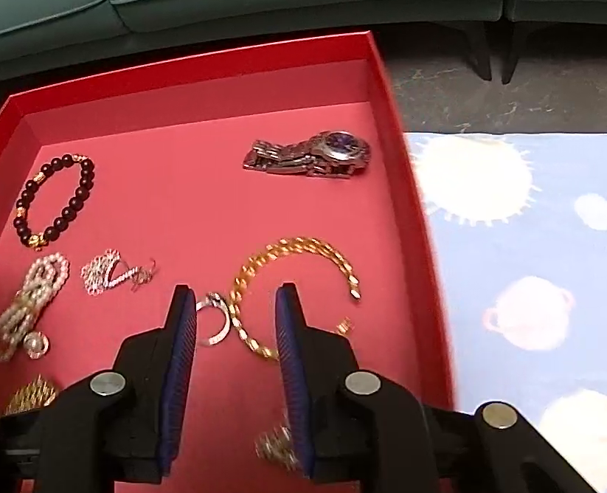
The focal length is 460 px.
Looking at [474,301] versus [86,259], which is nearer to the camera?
[474,301]

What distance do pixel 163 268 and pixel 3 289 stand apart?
100 mm

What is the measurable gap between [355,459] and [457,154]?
195 millimetres

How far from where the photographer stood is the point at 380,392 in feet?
0.271

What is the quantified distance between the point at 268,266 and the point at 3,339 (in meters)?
0.137

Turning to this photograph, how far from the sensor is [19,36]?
68.6 centimetres

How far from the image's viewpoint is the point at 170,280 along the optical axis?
21.4 centimetres

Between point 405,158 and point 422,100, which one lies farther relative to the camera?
point 422,100

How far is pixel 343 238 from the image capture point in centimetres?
21.5

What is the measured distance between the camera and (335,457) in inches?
2.89

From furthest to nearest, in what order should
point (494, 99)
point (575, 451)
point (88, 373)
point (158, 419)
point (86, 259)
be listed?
point (494, 99) → point (86, 259) → point (88, 373) → point (575, 451) → point (158, 419)

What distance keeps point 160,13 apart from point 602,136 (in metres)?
0.704

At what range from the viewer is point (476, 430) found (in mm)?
74

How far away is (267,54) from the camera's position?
0.238 m

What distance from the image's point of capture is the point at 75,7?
0.655 meters

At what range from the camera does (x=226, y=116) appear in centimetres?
27.2

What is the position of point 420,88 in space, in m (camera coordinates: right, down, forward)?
(0.243, -0.309, 0.856)

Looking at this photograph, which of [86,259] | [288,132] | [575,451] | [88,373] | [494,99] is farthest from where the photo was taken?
[494,99]

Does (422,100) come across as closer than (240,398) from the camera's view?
No

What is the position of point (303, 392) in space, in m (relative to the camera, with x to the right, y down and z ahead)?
(0.001, 0.029, 0.087)

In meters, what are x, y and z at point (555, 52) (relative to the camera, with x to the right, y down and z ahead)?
(0.605, -0.413, 0.867)

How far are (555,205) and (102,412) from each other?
0.218 m

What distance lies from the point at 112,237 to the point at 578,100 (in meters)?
0.923
